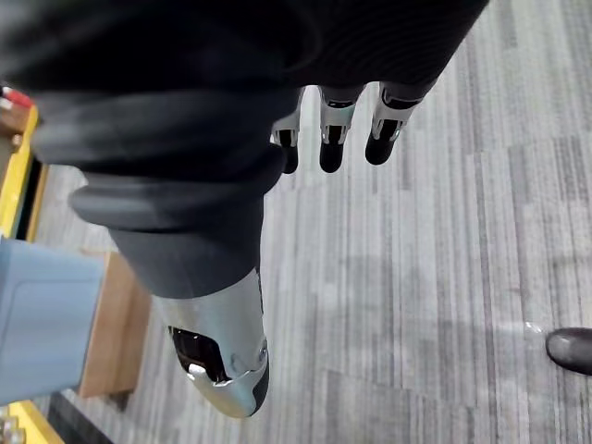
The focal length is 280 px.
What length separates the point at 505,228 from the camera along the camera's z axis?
53.4 cm

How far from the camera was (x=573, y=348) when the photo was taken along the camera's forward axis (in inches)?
17.75

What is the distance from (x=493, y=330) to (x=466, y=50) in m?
0.598

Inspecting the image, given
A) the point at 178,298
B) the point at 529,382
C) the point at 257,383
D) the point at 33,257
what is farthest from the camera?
the point at 33,257

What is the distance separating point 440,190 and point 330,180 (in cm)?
26.9

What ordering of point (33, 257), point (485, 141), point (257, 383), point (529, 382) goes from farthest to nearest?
point (33, 257), point (485, 141), point (529, 382), point (257, 383)

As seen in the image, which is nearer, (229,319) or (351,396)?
(229,319)

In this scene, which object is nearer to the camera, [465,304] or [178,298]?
[178,298]

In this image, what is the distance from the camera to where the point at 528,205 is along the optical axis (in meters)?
0.522

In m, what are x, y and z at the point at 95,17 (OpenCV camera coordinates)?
(-0.026, -0.028, 0.038)

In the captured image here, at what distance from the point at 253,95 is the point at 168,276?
4.2 centimetres

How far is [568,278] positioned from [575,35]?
18.42 inches

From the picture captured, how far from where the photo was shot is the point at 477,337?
0.525 m

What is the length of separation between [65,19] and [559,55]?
811mm

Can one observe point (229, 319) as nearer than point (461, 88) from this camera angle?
Yes

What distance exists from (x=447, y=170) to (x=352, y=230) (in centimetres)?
23.9

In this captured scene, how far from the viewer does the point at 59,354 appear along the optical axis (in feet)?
3.106

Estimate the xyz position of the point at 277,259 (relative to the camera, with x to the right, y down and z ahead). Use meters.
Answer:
(-0.032, 0.082, 0.816)

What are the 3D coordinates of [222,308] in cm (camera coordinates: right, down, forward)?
(-1.6, 1.9, 6.9)

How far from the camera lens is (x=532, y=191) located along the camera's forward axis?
20.62 inches

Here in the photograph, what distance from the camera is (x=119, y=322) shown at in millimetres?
1091

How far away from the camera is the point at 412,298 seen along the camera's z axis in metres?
0.595

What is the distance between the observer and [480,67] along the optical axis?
0.615 meters
